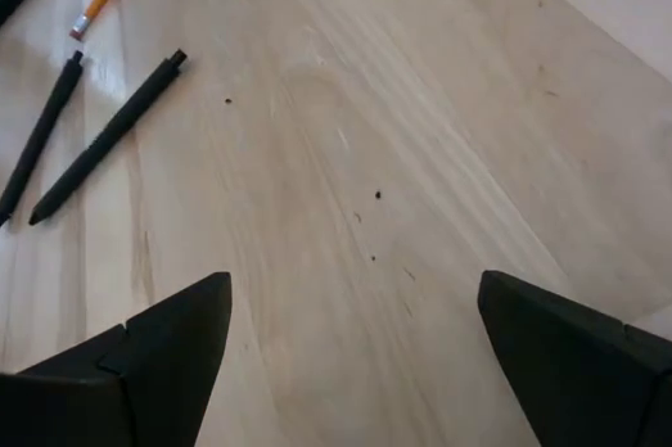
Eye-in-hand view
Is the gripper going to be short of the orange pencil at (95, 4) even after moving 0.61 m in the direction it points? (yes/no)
no
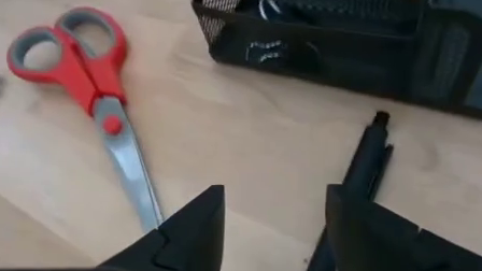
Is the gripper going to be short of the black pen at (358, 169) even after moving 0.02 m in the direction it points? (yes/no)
yes
